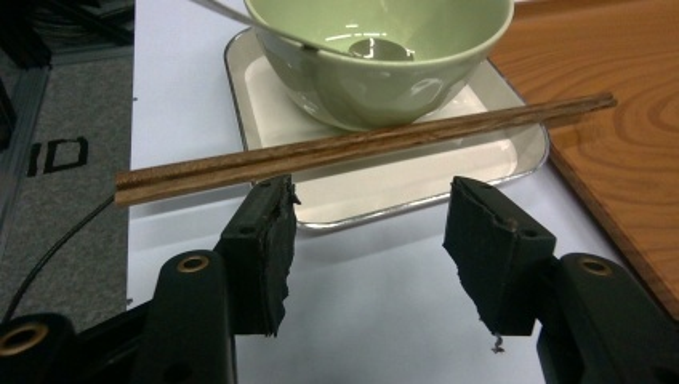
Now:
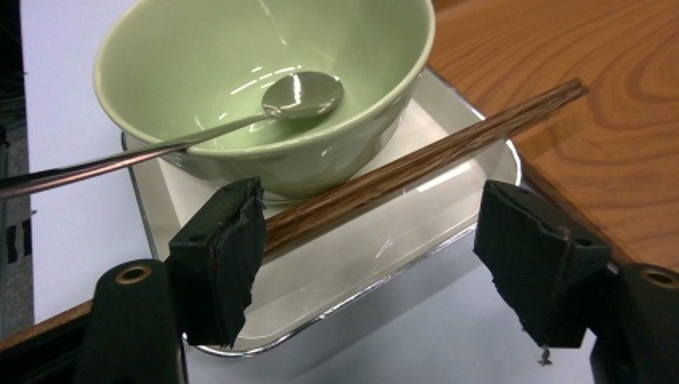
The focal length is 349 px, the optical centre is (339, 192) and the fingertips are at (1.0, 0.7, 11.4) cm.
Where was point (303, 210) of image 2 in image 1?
[372, 135]
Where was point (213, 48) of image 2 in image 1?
out of view
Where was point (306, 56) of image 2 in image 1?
[390, 27]
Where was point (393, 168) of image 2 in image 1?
[448, 123]
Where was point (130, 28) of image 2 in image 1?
out of view
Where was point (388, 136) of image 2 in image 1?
[448, 98]
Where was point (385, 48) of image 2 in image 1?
[459, 33]
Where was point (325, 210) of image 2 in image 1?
[390, 139]
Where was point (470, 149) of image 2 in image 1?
[511, 124]
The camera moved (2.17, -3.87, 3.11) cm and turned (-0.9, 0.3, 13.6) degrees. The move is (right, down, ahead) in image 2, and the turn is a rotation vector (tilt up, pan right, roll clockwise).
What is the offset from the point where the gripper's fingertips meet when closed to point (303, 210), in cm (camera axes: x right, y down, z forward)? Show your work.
Same point in image 1: (372, 135)
Lens distortion: small
Corrected for the turn = (372, 135) rotated by (0.9, -0.3, -13.6) degrees = (355, 123)
Shift in y = 123 − 210 = -87 px
Pixels from centre = 123 − 192 = -69 px
Depth = (focal length × move down − pixels from centre × move ahead) / shift = (349 × (-3.87) − (-69) × 3.11) / (-87) = (-1350.63 − (-214.59)) / (-87) = -1136.04 / (-87) = 13.1 cm
Right of the camera = (x − centre x) × depth / focal length = (303 − 339) × 13.1 / 349 = -1.4 cm
Down from the camera = (y − centre y) × depth / focal length = (210 − 192) × 13.1 / 349 = 0.7 cm
From the fingertips = (right, down, depth) − fingertips = (-1.4, 0.7, 13.1) − (1.0, 0.7, 11.4) = (-2.4, 0.0, 1.7) cm
Between the fingers? no
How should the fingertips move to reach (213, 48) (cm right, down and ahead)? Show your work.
Same point in image 1: out of view, so can't triangulate
Depth by eye ≈ 17.1 cm
Right of the camera = (x − centre x) × depth / focal length = (213 − 339) × 17.1 / 349 = -6.2 cm
Down from the camera = (y − centre y) × depth / focal length = (48 − 192) × 17.1 / 349 = -7.1 cm
From the fingertips = (right, down, depth) − fingertips = (-6.2, -7.1, 17.1) − (1.0, 0.7, 11.4) = (-7.2, -7.8, 5.7) cm
Between the fingers? no
